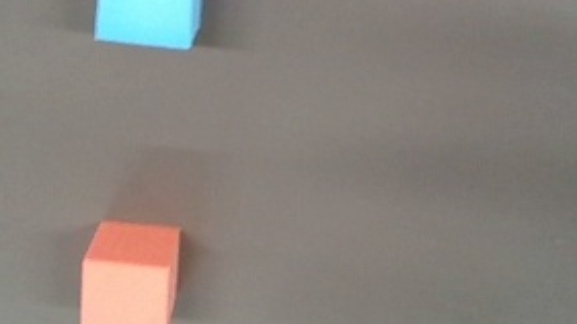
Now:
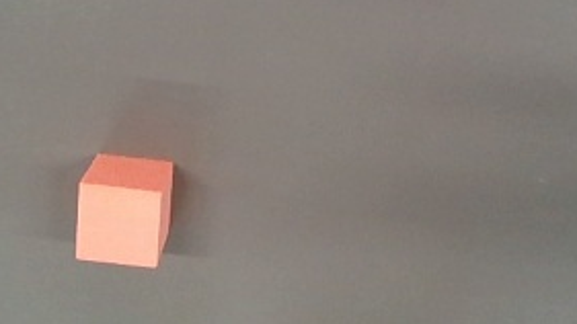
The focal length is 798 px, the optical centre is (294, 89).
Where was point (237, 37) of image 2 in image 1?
[245, 104]
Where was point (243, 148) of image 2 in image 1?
[252, 214]
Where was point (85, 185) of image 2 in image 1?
[89, 262]
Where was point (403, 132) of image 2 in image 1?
[417, 196]
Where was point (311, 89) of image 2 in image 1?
[322, 154]
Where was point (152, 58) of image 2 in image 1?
[157, 125]
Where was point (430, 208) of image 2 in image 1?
[444, 270]
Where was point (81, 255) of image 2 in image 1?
out of view
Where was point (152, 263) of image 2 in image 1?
out of view
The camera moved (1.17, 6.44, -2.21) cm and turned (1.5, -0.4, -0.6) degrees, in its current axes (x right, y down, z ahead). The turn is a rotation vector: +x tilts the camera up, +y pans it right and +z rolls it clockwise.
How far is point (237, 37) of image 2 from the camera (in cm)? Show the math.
Match in image 1: (245, 104)
Lens distortion: small
Without the rotation = (245, 104) rotated by (-1.5, 0.4, 0.6) degrees = (250, 124)
Disparity in y = 124 - 37 = 87 px
Pixels from centre = 124 - 89 = 35 px
Depth = (focal length * move down - pixels from centre * move ahead) / disparity = (798 * 6.44 - 35 * (-2.21)) / 87 = (5139.12 - (-77.35)) / 87 = 5216.47 / 87 = 60.0 cm
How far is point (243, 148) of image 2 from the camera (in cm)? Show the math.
Match in image 1: (252, 214)
Lens distortion: small
Without the rotation = (252, 214) rotated by (-1.5, 0.4, 0.6) degrees = (256, 235)
Disparity in y = 235 - 148 = 87 px
Pixels from centre = 235 - 89 = 146 px
Depth = (focal length * move down - pixels from centre * move ahead) / disparity = (798 * 6.44 - 146 * (-2.21)) / 87 = (5139.12 - (-322.66)) / 87 = 5461.78 / 87 = 62.8 cm
